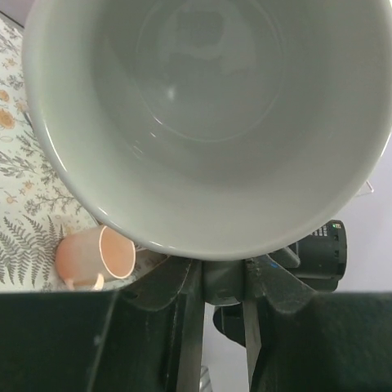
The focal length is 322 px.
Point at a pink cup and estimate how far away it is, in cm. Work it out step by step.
Pixel: (94, 254)
Edge pixels: (85, 229), (103, 280)
Size in the image = sqrt((103 - 85)^2 + (280 - 229)^2) = 54 px
Real size: about 8.2 cm
Distance from the camera = focal length * real size / size in the image = 322 * 8.2 / 54 = 48.9 cm
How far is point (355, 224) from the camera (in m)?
0.76
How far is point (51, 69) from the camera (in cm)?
7.5
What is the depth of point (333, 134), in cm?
9.6
